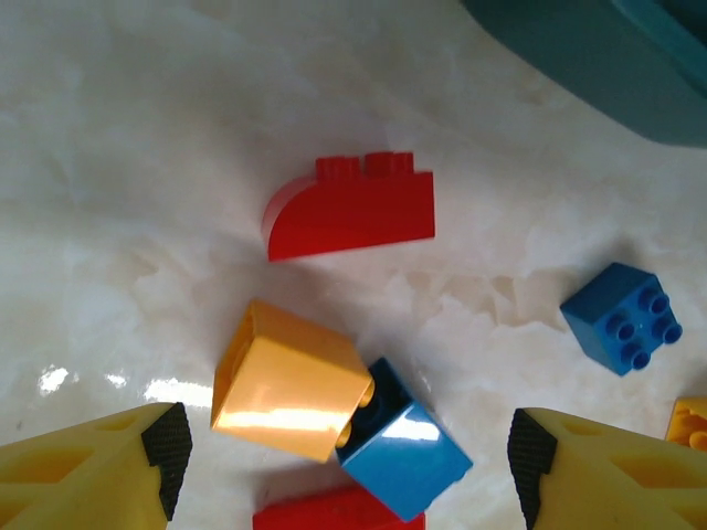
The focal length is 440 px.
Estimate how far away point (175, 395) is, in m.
0.15
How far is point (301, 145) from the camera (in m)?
0.14
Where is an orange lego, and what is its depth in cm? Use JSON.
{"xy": [293, 380], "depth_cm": 12.5}
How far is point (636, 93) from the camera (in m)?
0.12
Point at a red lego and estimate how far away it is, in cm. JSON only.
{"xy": [349, 508], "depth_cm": 16.5}
